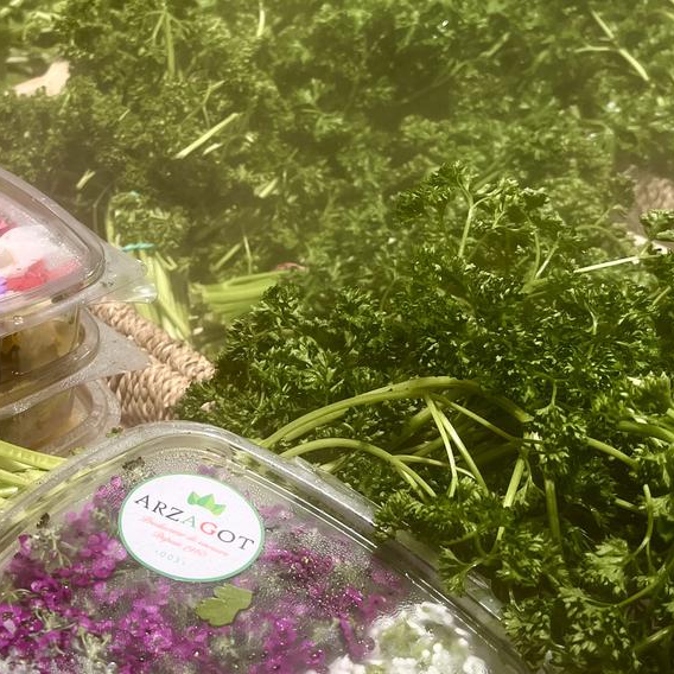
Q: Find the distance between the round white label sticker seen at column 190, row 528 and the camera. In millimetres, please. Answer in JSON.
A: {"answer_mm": 396}
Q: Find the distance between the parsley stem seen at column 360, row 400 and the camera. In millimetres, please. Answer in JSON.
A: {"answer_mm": 410}
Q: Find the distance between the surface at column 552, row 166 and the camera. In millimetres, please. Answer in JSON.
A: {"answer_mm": 547}
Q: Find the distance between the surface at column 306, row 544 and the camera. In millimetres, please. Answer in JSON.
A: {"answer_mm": 398}
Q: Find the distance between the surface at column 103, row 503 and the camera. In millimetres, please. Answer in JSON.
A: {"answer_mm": 401}
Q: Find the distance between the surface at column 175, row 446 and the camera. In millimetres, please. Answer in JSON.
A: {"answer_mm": 425}
